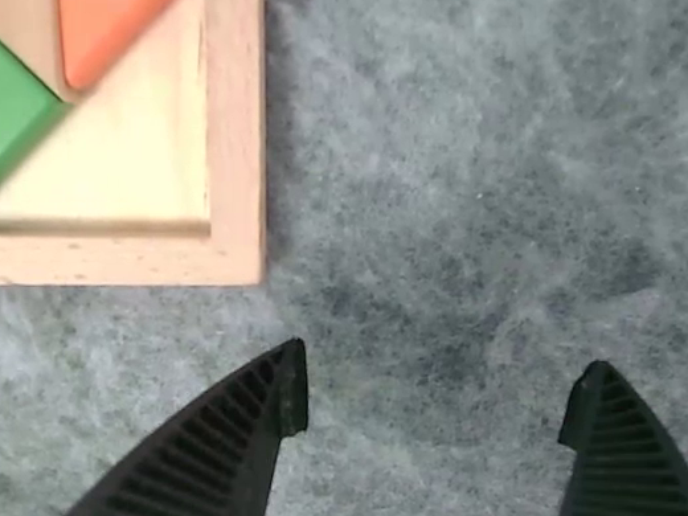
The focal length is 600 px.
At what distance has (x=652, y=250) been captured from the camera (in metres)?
0.13

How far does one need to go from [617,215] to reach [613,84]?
0.03 metres

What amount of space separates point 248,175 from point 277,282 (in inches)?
1.04

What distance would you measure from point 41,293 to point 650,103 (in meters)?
0.14

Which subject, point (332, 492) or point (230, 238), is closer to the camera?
point (230, 238)

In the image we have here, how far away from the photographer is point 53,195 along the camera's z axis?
0.400ft

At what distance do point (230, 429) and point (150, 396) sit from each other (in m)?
0.04

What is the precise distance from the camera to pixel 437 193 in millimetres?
129

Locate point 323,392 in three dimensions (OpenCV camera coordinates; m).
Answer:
(-0.005, 0.031, 0.136)

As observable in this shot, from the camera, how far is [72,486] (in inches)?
5.37

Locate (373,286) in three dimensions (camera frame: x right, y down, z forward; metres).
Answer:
(0.007, 0.006, 0.133)

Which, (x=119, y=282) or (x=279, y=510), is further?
(x=279, y=510)

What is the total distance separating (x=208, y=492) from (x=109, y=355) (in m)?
0.06

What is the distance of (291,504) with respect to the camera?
0.14 meters

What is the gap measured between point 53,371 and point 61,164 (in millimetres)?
45

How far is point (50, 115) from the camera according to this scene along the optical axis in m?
0.11

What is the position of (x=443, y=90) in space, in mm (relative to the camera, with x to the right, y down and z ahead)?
(21, -35, 125)

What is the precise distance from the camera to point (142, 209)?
4.87 inches

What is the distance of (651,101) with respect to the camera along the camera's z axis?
128mm

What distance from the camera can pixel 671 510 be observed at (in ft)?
0.27
